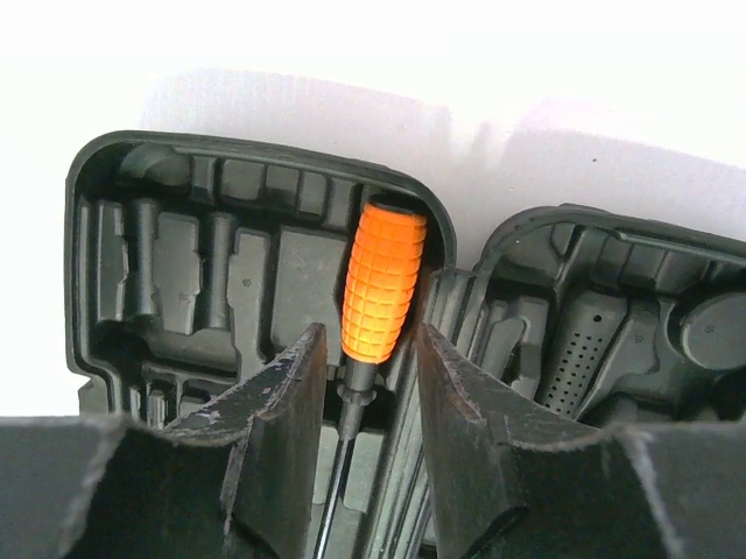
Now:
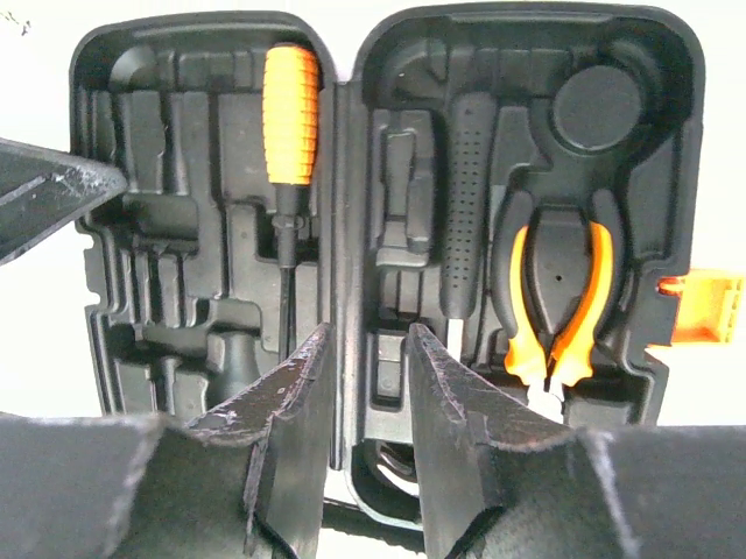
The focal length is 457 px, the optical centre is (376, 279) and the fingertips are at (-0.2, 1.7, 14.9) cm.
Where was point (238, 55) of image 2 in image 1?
[309, 174]
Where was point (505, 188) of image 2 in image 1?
[609, 388]
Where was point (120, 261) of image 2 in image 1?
[127, 396]
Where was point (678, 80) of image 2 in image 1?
out of view
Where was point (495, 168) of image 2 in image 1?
[606, 370]
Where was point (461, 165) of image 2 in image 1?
[571, 366]
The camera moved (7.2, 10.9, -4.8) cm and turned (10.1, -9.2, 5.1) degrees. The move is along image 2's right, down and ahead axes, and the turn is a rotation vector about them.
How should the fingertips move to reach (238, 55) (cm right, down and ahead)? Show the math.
Same point in image 1: (309, 174)
Lens distortion: small
With the camera's turn undone = (309, 174) rotated by (-10.1, 9.2, -5.1) degrees = (378, 260)
Parallax in y = 260 - 55 = 205 px
Pixels from centre = 260 - 279 = -19 px
Depth = (focal length × move down - pixels from centre × move ahead) / parallax = (457 × 10.9 - (-19) × (-4.8)) / 205 = (4981.3 - 91.2) / 205 = 4890.1 / 205 = 23.9 cm
Right of the camera ≈ -7.3 cm
Down from the camera ≈ -11.9 cm
Offset = (right, down, depth) - fingertips = (-7.3, -11.9, 23.9) - (-0.2, 1.7, 14.9) = (-7.1, -13.6, 9.0) cm
Between the fingers? no
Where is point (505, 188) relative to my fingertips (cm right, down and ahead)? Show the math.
Same point in image 1: (609, 388)
Lens distortion: small
With the camera's turn undone = (609, 388) rotated by (-10.1, 9.2, -5.1) degrees = (744, 466)
Parallax in y = 466 - 188 = 278 px
Pixels from centre = 466 - 279 = 187 px
Depth = (focal length × move down - pixels from centre × move ahead) / parallax = (457 × 10.9 - 187 × (-4.8)) / 278 = (4981.3 - (-897.6)) / 278 = 5878.9 / 278 = 21.1 cm
Right of the camera = (x - centre x) × depth / focal length = (505 - 376) × 21.1 / 457 = 6.0 cm
Down from the camera = (y - centre y) × depth / focal length = (188 - 279) × 21.1 / 457 = -4.2 cm
Offset = (right, down, depth) - fingertips = (6.0, -4.2, 21.1) - (-0.2, 1.7, 14.9) = (6.2, -5.9, 6.2) cm
Between the fingers? no
